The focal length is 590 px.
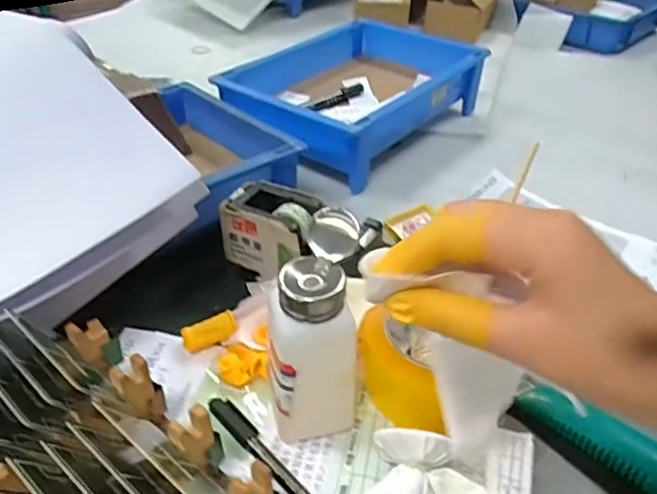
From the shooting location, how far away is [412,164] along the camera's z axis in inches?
27.46

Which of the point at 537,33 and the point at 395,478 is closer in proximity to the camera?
the point at 395,478

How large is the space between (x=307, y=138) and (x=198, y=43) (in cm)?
46.0

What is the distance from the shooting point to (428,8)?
103.3 cm

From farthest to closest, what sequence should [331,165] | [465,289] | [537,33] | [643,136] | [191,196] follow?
[537,33] → [643,136] → [331,165] → [191,196] → [465,289]

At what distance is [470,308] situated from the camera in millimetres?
250

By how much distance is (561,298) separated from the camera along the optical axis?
0.224m

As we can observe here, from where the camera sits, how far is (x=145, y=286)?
512 millimetres

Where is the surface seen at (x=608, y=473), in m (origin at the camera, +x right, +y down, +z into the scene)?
(0.181, 0.146, 0.383)

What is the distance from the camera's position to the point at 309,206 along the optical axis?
499 millimetres

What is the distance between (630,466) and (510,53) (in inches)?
30.78

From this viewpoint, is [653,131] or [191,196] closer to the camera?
[191,196]

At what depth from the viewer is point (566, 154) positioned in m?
0.722

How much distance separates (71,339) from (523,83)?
28.76 inches

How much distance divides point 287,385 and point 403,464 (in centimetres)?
8.7

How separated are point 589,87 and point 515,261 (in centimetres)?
70.6

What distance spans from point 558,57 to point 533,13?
12.6 cm

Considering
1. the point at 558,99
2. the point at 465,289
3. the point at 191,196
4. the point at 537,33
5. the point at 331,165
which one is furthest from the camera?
the point at 537,33

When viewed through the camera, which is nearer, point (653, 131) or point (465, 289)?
point (465, 289)

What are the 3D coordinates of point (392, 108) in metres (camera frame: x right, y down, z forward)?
(0.068, -0.147, 0.629)

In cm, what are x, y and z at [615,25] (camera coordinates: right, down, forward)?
(46.1, -35.6, 95.1)

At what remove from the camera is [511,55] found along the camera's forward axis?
0.984 m

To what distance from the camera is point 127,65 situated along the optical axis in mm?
946
